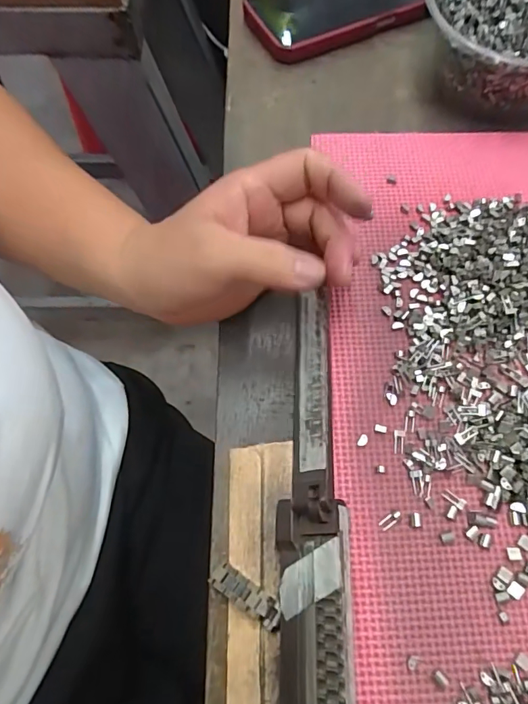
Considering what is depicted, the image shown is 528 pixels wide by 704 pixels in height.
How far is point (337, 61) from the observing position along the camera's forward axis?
0.395m

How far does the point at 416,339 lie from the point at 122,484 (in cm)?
23.0

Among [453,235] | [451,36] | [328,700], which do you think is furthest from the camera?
[451,36]

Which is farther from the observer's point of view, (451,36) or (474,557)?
(451,36)

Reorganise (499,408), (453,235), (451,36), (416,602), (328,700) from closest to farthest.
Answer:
(328,700) → (416,602) → (499,408) → (453,235) → (451,36)

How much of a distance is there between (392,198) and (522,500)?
204 mm

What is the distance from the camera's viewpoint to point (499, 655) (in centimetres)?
19.2

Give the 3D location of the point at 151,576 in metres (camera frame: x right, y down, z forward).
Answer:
(-0.080, 0.162, 0.321)

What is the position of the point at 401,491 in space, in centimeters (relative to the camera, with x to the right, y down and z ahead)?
(7.1, 7.3, 22.6)

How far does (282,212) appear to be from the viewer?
248 millimetres

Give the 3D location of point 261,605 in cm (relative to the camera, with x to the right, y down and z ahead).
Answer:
(-0.1, 12.4, 21.4)

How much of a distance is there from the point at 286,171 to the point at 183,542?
0.259 metres

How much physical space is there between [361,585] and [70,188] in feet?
0.885

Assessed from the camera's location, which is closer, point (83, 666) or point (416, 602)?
point (416, 602)

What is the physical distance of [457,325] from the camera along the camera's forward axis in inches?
10.32

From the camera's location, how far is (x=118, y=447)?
341 millimetres

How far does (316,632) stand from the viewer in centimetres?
19.6

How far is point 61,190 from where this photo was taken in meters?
0.283

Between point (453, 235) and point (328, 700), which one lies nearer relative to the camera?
point (328, 700)

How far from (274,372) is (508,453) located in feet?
0.456

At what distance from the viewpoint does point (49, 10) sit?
0.524 m

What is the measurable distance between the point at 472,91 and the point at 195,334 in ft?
2.604

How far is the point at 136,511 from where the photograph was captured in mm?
332
